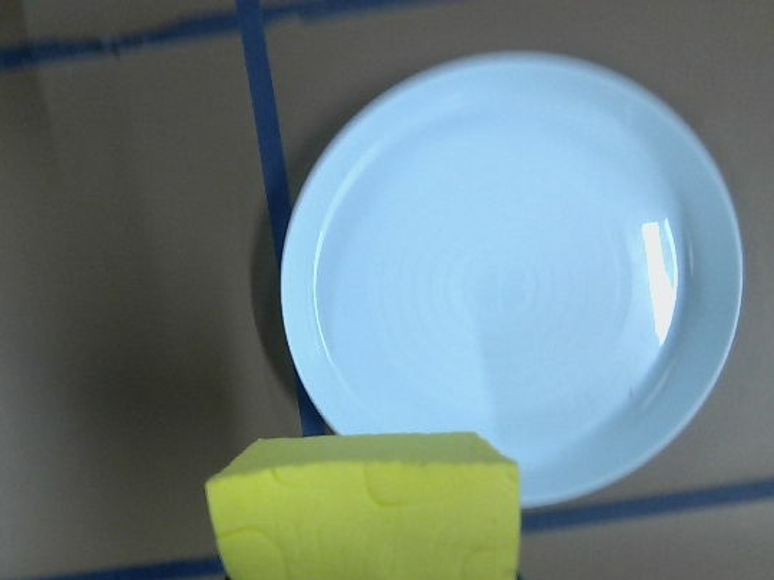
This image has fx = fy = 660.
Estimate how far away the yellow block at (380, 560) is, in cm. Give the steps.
Physical span ≈ 6.0 cm
Opposite edges: (221, 560), (518, 560)
Apparent span = 518 - 221 = 297 px
Depth = focal length × physical span / apparent span = 660 × 6.0 / 297 = 13.3 cm
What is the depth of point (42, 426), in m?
0.299
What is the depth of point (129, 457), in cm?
29.9
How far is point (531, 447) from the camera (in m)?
0.291
